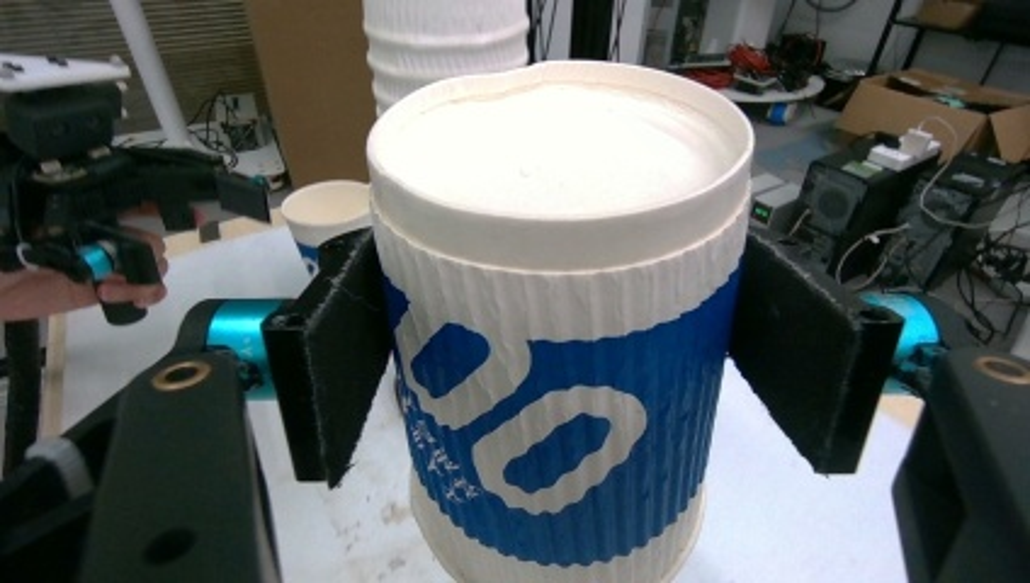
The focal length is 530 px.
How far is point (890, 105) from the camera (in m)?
2.095
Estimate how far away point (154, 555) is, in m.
0.044
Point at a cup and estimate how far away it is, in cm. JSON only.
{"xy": [559, 168], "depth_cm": 7.5}
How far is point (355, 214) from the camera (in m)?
0.427
